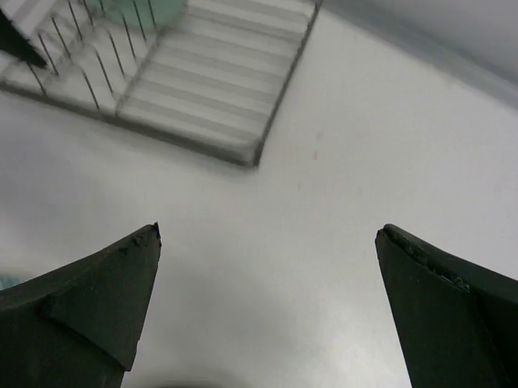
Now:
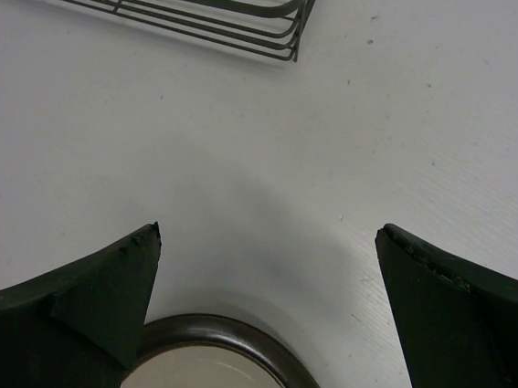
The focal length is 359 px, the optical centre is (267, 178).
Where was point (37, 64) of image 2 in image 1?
[33, 163]
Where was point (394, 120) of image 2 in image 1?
[329, 227]
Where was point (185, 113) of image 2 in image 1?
[162, 213]
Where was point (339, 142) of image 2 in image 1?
[286, 243]
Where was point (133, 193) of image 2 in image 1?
hidden
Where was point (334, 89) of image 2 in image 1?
[284, 200]
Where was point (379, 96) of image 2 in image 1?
[318, 207]
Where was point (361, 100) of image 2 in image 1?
[304, 210]
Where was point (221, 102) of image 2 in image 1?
[193, 206]
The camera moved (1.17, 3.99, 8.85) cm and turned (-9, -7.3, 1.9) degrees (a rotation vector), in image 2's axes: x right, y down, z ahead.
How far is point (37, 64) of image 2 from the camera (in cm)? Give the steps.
In image 1: (33, 163)
Lens distortion: small
Corrected for the turn = (33, 163) rotated by (9, 7.3, -1.9) degrees = (89, 115)
Parallax in x = 89 - 37 = 52 px
Pixels from centre = 89 - 267 = -178 px
Depth = (focal length * move right - pixels from centre * move ahead) / parallax = (359 * 1.17 - (-178) * 8.85) / 52 = (420.03 - (-1575.3)) / 52 = 1995.33 / 52 = 38.4 cm
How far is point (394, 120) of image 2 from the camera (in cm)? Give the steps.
In image 1: (329, 227)
Lens distortion: small
Corrected for the turn = (329, 227) rotated by (9, 7.3, -1.9) degrees = (377, 168)
Parallax in y = 168 - 120 = 48 px
Pixels from centre = 168 - 178 = -10 px
Depth = (focal length * move down - pixels from centre * move ahead) / parallax = (359 * 3.99 - (-10) * 8.85) / 48 = (1432.41 - (-88.5)) / 48 = 1520.91 / 48 = 31.7 cm
